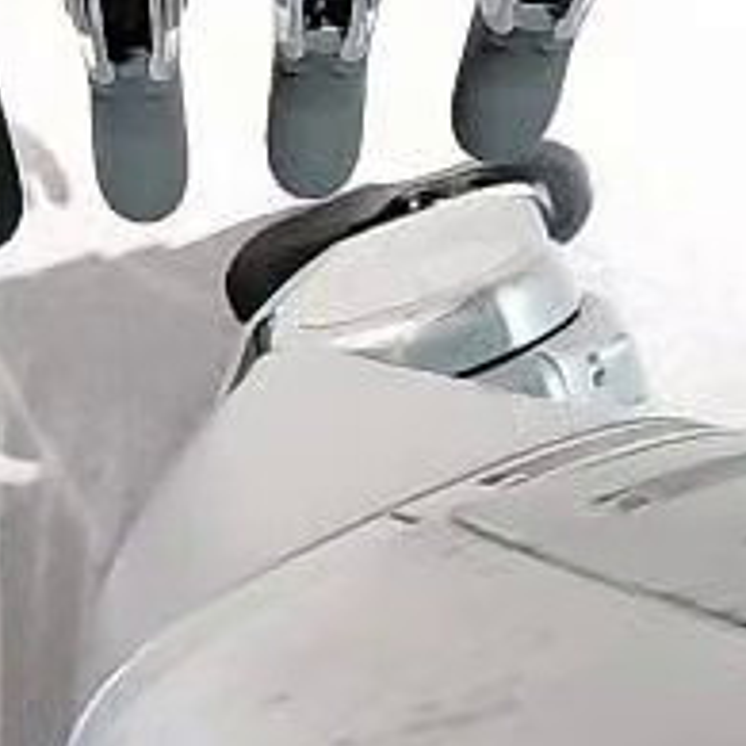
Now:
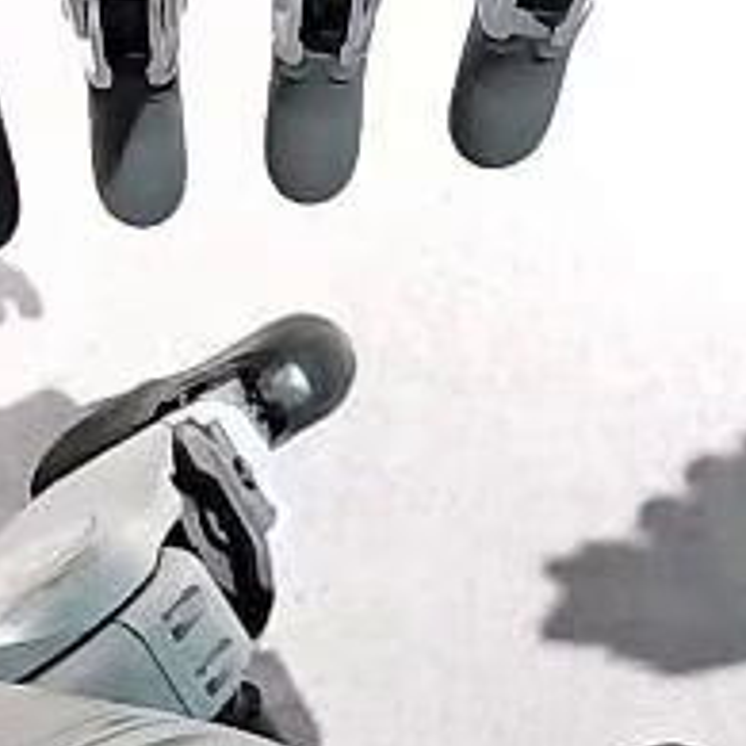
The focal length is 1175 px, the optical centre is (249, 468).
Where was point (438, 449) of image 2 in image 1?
[646, 314]
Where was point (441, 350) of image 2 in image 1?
[680, 210]
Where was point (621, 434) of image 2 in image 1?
out of view
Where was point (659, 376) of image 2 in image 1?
out of view
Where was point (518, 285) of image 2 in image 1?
out of view
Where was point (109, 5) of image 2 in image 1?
on the gripper
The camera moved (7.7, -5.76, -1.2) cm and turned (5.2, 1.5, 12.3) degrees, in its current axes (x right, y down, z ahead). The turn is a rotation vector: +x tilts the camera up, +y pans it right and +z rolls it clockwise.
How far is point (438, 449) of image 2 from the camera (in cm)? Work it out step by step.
Same point in image 1: (646, 314)
Lens distortion: small
With the camera's turn undone = (646, 314) rotated by (-5.2, -1.5, -12.3) degrees = (578, 345)
Disparity in x = 578 - 438 = 140 px
Pixels from centre = 578 - 249 = 329 px
Depth = (focal length * move right - pixels from centre * move ahead) / disparity = (1175 * 7.7 - 329 * (-1.2)) / 140 = (9047.5 - (-394.8)) / 140 = 9442.3 / 140 = 67.4 cm
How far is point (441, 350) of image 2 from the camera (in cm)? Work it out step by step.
Same point in image 1: (680, 210)
Lens distortion: small
With the camera's turn undone = (680, 210) rotated by (-5.2, -1.5, -12.3) degrees = (586, 241)
Disparity in x = 586 - 441 = 145 px
Pixels from centre = 586 - 249 = 337 px
Depth = (focal length * move right - pixels from centre * move ahead) / disparity = (1175 * 7.7 - 337 * (-1.2)) / 145 = (9047.5 - (-404.4)) / 145 = 9451.9 / 145 = 65.2 cm
